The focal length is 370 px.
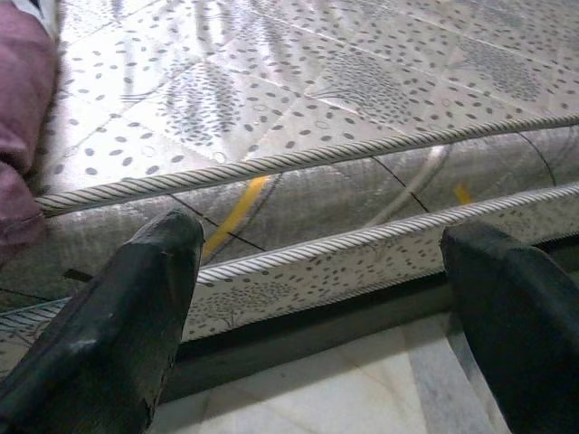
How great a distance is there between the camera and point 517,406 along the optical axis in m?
0.071

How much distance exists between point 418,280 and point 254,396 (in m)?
0.308

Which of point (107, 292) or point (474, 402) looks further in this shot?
point (474, 402)

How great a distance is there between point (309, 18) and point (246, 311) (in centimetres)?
31.4

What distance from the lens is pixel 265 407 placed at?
21.90 inches

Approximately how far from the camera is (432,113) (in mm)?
321

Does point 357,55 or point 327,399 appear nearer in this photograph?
point 357,55

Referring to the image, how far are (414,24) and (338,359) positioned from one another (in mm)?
501

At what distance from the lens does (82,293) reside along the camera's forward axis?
63mm

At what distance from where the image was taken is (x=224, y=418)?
54.2 centimetres

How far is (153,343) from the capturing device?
69 mm

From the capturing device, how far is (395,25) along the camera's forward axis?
40.9cm

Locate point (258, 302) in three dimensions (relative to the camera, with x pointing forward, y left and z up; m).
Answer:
(0.345, 0.028, -0.083)

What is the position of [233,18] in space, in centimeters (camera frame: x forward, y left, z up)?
(37.9, 5.6, 20.1)

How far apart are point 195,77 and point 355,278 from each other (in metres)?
0.242

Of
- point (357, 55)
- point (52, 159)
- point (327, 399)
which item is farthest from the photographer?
point (327, 399)

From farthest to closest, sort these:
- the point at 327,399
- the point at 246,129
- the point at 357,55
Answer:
the point at 327,399, the point at 357,55, the point at 246,129

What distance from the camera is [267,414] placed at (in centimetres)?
55.1

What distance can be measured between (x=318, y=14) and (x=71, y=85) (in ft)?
0.855

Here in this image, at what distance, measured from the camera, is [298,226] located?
28.1 centimetres

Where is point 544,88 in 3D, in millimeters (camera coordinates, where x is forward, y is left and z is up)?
(370, -257, 126)

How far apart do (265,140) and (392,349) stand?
0.505 m

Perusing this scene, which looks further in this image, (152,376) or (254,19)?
(254,19)
